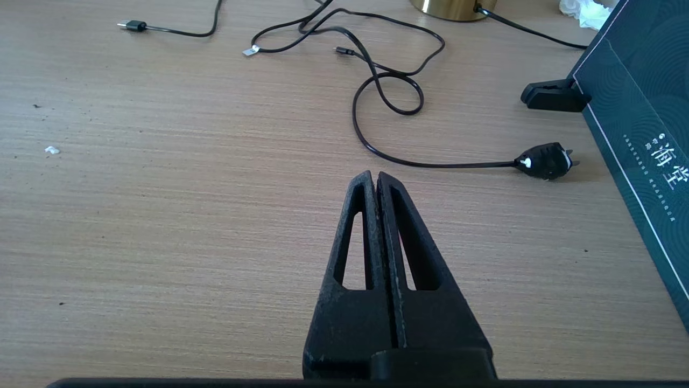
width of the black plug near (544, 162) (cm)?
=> 3.0
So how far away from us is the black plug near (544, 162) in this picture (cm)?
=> 28.7
